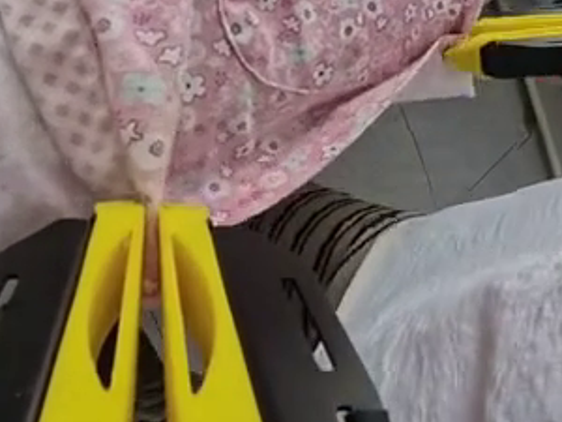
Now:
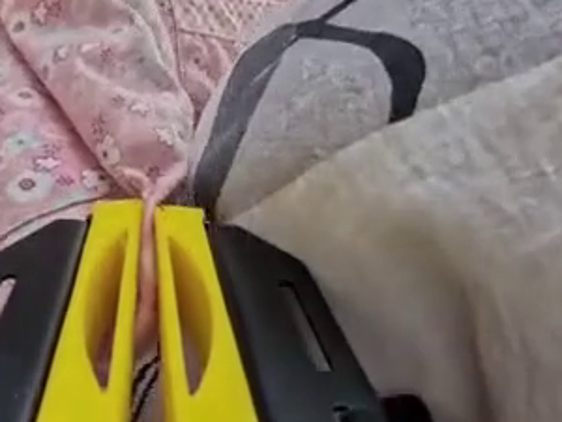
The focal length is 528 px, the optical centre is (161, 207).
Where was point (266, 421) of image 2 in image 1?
on the gripper
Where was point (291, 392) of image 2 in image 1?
on the gripper
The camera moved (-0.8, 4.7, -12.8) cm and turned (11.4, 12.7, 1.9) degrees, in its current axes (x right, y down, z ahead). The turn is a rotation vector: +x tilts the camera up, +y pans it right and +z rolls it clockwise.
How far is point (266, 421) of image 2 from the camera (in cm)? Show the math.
Same point in image 1: it moves with the camera, so can't triangulate
Estimated depth ≈ 7.4 cm
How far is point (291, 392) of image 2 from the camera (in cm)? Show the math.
Same point in image 1: it moves with the camera, so can't triangulate
Estimated depth ≈ 7.8 cm
